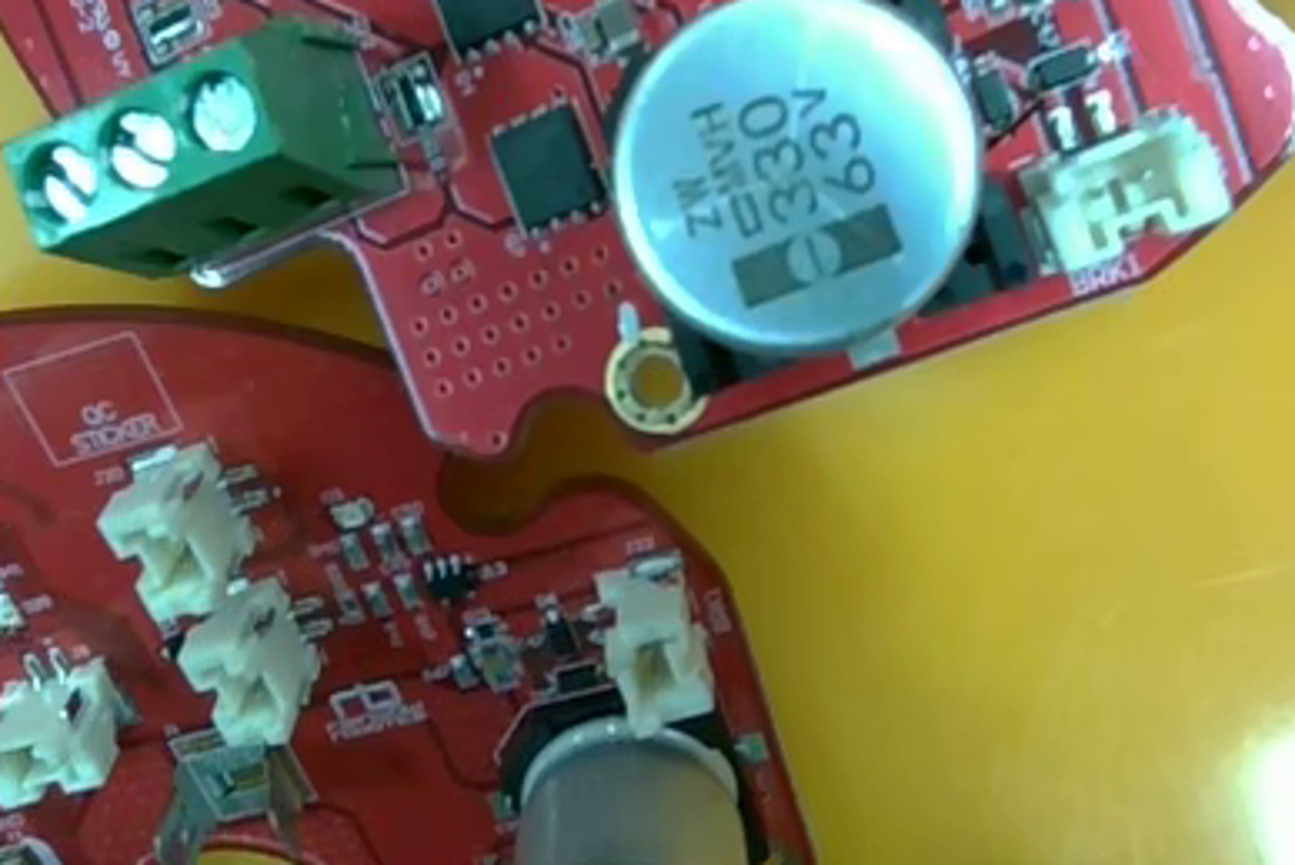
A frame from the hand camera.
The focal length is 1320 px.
**Question:** If the hand sits mid-frame, which side of it, right or left, has more room to spare because of the green block seen at (268, 131)?
**Answer:** right

**Question:** To slide the green block seen at (268, 131) to the nearest side edge of the photo, which way should it move, right or left?
**Answer:** left

